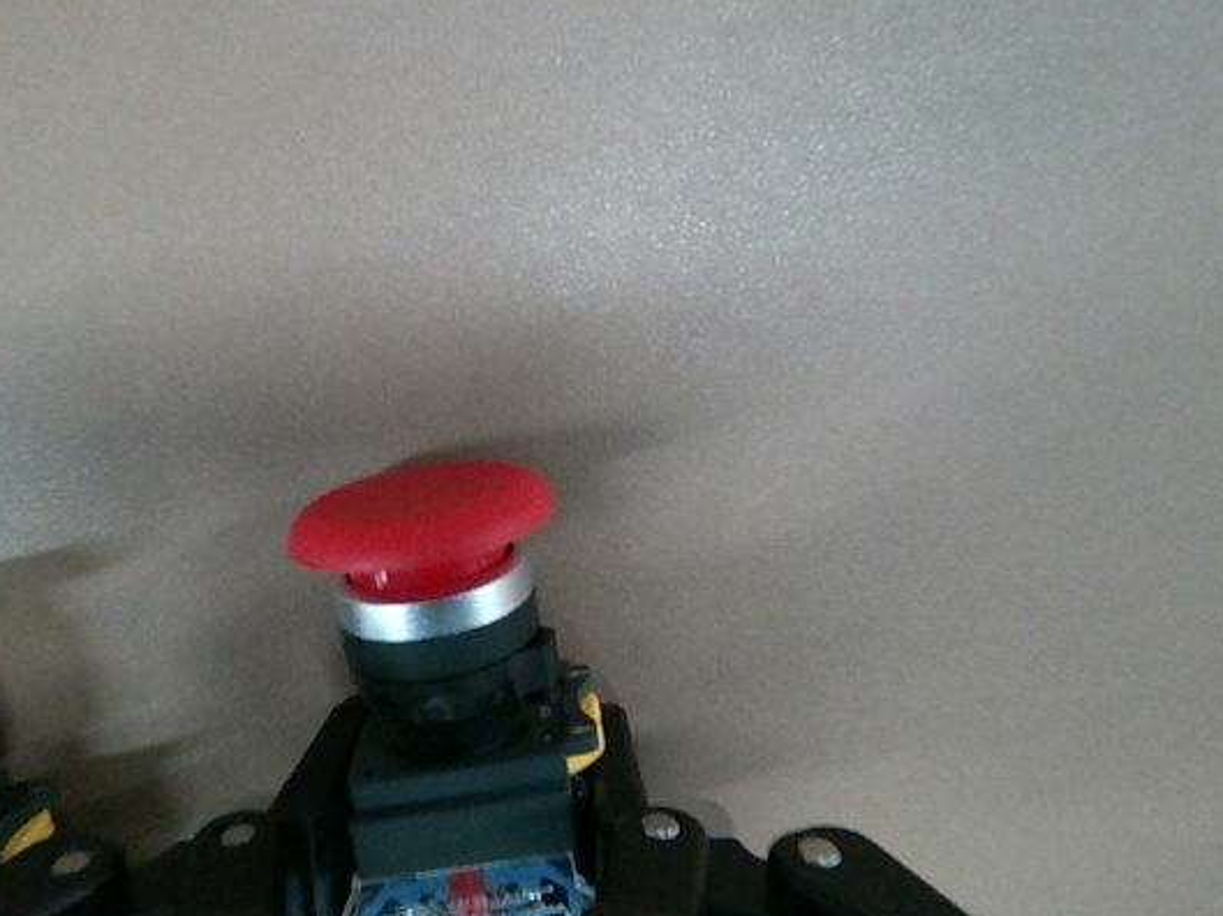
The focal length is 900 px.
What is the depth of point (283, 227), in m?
0.15
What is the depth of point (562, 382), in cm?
15.0
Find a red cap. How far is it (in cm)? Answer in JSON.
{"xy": [414, 533], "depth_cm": 12.7}
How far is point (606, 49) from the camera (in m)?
0.14
